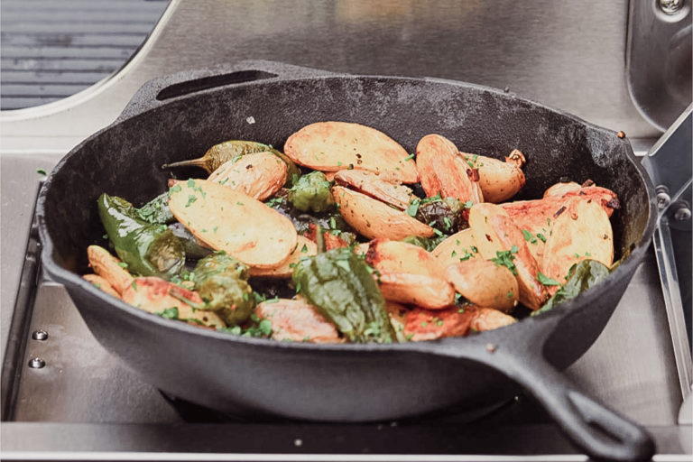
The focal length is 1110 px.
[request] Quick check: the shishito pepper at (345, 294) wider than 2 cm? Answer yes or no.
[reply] yes
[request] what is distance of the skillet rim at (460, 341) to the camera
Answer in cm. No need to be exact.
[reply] 47 cm
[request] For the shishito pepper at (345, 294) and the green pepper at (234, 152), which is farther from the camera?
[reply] the green pepper
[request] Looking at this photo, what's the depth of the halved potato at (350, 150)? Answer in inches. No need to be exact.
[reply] 25 in
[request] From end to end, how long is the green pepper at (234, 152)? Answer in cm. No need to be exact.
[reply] 7 cm
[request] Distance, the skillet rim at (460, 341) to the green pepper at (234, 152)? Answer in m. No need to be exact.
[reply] 0.23 m
